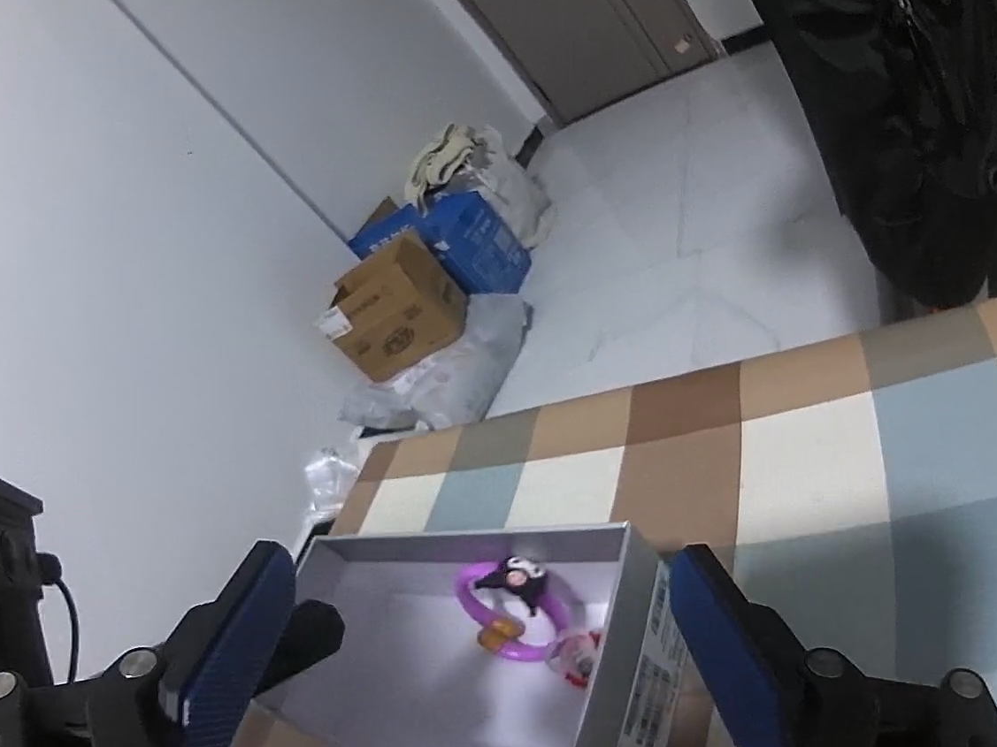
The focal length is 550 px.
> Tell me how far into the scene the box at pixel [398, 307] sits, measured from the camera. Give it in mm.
1141
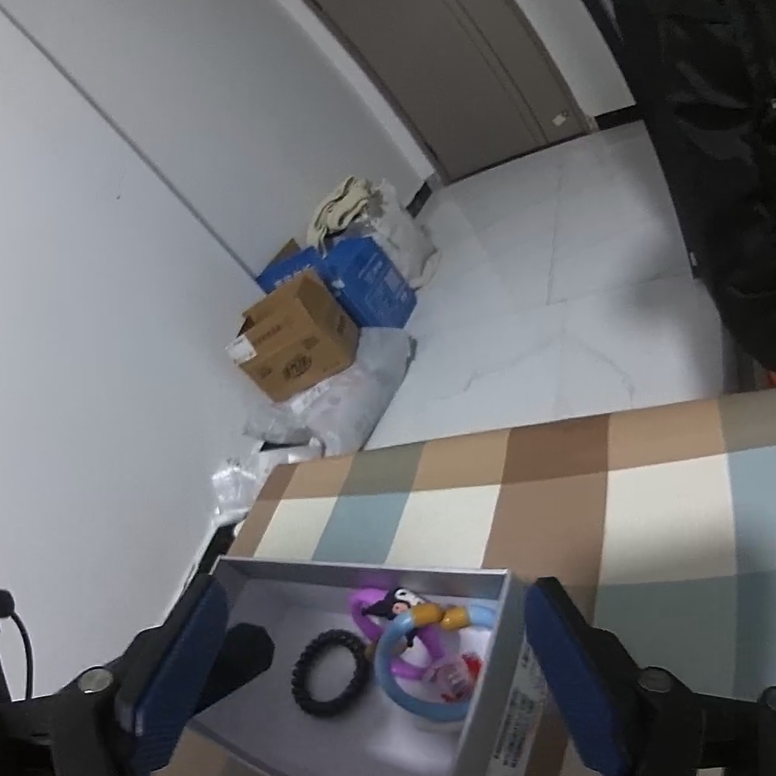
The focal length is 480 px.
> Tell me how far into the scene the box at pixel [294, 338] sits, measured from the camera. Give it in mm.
1108
